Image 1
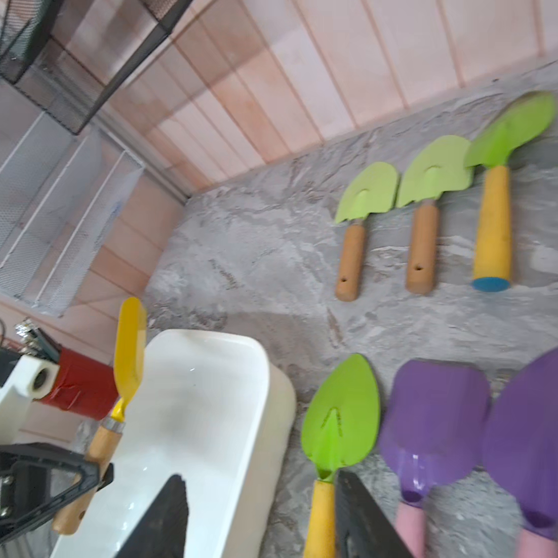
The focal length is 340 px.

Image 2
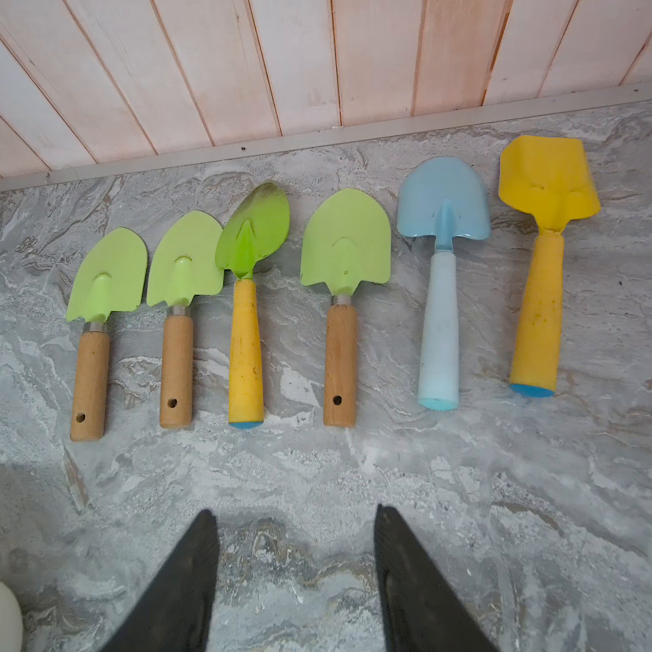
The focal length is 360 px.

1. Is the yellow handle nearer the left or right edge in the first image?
Right
